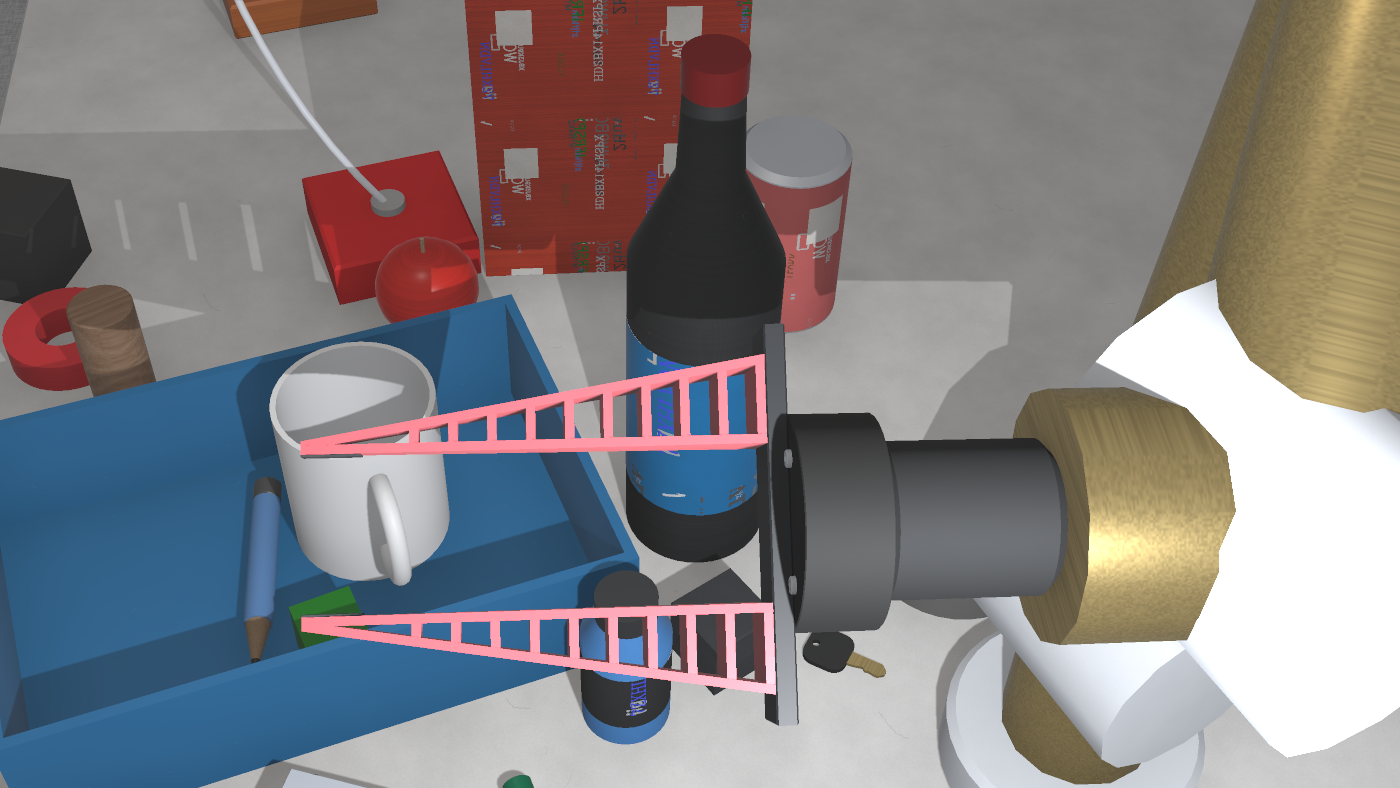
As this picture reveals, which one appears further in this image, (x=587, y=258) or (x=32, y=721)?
(x=587, y=258)

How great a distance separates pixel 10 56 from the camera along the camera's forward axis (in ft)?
8.731

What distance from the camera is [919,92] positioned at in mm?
1208

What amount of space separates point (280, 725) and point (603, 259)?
383mm

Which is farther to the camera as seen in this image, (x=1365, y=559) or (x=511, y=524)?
(x=511, y=524)

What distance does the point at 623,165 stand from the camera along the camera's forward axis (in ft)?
3.287

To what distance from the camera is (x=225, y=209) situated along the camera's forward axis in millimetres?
1093

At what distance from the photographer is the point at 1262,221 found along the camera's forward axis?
464mm

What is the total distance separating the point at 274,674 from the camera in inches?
30.02

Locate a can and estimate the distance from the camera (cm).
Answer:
[803,207], 95.3 cm

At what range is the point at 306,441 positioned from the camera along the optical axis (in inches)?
17.60

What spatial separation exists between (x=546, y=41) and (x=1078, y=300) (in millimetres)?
375

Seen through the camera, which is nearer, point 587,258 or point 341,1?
point 587,258

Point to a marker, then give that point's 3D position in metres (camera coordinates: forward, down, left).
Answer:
(262, 564), at (0.871, 0.089, 0.228)

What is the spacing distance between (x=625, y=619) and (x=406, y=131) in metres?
0.513

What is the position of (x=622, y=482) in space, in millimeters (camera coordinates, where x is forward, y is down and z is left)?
(942, 50, 44)

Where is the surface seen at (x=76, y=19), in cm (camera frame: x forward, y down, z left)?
(123.6, -27.6, 46.0)

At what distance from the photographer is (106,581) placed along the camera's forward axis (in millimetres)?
878

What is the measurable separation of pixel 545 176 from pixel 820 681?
1.148 feet
